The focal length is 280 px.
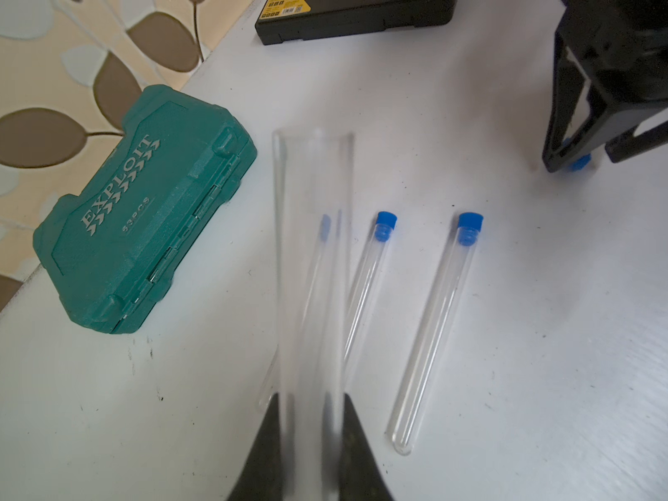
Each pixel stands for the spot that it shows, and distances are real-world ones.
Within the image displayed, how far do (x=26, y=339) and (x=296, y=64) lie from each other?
0.47 meters

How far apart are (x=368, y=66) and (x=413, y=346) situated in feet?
0.90

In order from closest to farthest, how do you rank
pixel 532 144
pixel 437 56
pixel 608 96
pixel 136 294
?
pixel 608 96 → pixel 532 144 → pixel 136 294 → pixel 437 56

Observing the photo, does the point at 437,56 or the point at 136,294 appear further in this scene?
the point at 437,56

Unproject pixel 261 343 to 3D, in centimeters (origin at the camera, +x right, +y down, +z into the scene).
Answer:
(-6.3, 7.4, 23.4)

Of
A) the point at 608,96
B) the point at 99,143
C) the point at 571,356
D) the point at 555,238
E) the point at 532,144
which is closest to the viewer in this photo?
the point at 608,96

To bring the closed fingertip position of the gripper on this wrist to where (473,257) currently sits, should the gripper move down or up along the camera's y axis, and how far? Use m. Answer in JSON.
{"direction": "up", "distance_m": 0.045}

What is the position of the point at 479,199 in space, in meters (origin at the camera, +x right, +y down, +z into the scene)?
(0.111, -0.037, 0.226)

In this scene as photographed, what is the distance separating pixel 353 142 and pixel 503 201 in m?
0.14

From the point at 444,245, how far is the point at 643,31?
0.437ft

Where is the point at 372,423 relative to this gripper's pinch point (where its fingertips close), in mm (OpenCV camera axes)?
(33, 60, 99)

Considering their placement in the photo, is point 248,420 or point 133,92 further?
point 133,92

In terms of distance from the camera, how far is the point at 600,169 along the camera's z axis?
0.689ft

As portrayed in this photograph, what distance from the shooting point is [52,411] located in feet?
0.89

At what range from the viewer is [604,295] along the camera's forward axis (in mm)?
185

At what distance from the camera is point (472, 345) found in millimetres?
194

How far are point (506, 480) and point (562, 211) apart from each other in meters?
0.16

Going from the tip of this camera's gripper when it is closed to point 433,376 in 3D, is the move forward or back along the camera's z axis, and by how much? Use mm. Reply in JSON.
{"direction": "forward", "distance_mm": 99}

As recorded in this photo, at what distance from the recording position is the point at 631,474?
0.16 metres

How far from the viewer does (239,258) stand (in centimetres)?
27.0

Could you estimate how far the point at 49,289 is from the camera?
339mm

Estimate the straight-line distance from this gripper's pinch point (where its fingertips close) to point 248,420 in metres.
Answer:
0.15

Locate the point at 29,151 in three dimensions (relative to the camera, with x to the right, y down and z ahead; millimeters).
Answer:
(-395, -120, 330)

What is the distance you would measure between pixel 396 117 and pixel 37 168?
1.515 ft

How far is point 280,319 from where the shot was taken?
23.8cm

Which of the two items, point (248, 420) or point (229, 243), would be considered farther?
point (229, 243)

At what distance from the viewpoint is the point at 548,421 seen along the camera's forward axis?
0.17 m
